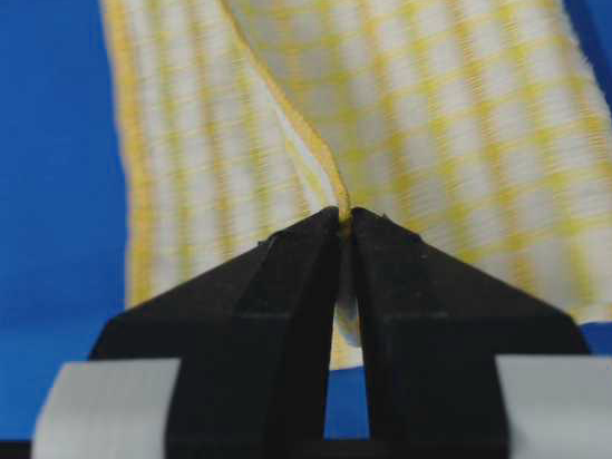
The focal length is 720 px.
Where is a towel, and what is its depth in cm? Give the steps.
Pixel: (395, 69)
Edges: (118, 123), (611, 123)
Span in the image = 611 − 118 = 493 px
Actual span ≈ 16.0 cm
Distance = focal length × actual span ÷ span in the image = 720 × 16.0 ÷ 493 = 23.4 cm
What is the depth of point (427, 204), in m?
0.212
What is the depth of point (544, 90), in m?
0.211
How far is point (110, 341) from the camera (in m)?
0.079
